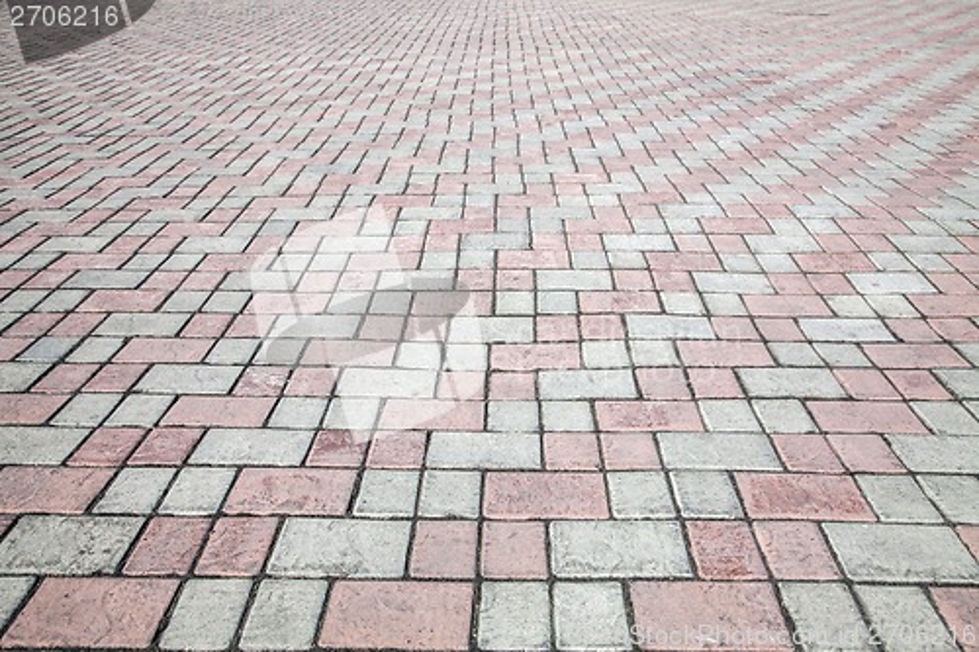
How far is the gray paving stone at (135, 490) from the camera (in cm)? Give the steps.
Endpoints: (95, 510), (174, 469)
Actual size ≈ 27.7 cm
Size in pixels = √((174 − 95)² + (510 − 469)²) = 89 px
Focal length ≈ 660 px
Distance from the camera = focal length × actual size / size in pixels = 660 × 27.7 / 89 = 205.4 cm
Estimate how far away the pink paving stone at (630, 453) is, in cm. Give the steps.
Endpoints: (602, 452), (657, 450)
Actual size ≈ 18.3 cm
Size in pixels = √((657 − 602)² + (452 − 450)²) = 55 px
Distance from the camera = focal length × actual size / size in pixels = 660 × 18.3 / 55 = 219.6 cm
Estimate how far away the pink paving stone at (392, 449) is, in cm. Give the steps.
Endpoints: (368, 450), (425, 449)
Actual size ≈ 19.1 cm
Size in pixels = √((425 − 368)² + (450 − 449)²) = 57 px
Distance from the camera = focal length × actual size / size in pixels = 660 × 19.1 / 57 = 221.2 cm
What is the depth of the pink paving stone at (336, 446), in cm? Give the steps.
Endpoints: (310, 449), (366, 448)
Actual size ≈ 18.5 cm
Size in pixels = √((366 − 310)² + (449 − 448)²) = 56 px
Distance from the camera = focal length × actual size / size in pixels = 660 × 18.5 / 56 = 218.0 cm
